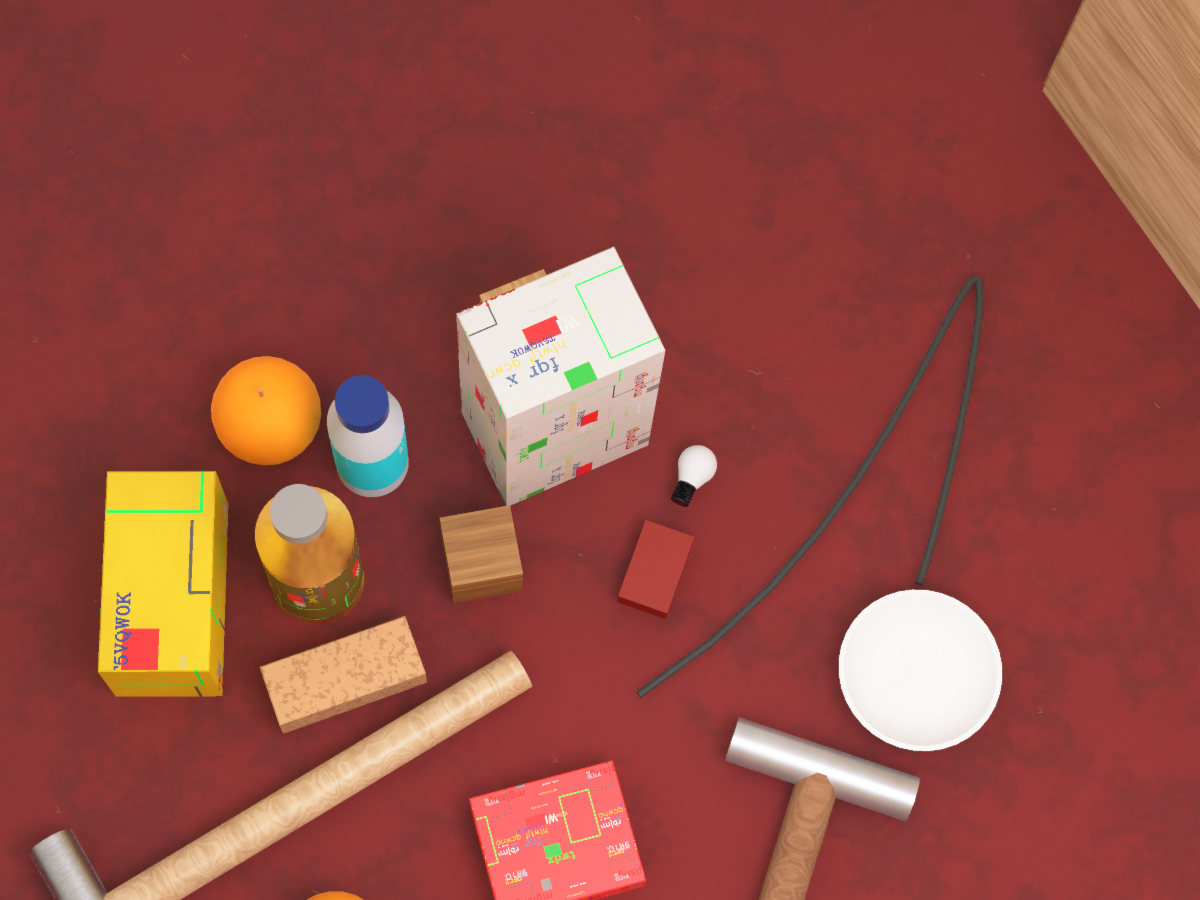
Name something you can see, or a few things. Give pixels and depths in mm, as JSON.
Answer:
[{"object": "box", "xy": [559, 375], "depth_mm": 1385}, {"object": "block", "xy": [655, 569], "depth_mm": 1524}]

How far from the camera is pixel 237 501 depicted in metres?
1.543

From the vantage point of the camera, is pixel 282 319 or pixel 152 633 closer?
pixel 152 633

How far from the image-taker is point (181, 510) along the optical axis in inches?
57.74

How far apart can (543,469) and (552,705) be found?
0.456 ft

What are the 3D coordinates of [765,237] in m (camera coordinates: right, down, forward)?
(0.103, -0.132, 1.604)

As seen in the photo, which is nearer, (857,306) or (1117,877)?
(1117,877)

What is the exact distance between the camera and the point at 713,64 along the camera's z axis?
1637mm

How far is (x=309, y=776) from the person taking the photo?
147.5 cm

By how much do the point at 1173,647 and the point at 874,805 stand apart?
21.1 centimetres

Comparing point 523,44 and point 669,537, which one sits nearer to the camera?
point 669,537

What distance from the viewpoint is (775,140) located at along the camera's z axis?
1623mm

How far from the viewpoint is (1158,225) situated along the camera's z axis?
1590mm

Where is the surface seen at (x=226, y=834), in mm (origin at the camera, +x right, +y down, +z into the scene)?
(-212, 218, 1461)

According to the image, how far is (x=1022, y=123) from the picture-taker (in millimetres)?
1633

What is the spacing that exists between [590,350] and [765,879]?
327 mm

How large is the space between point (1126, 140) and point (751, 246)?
237 mm

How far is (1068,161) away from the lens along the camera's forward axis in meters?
1.626
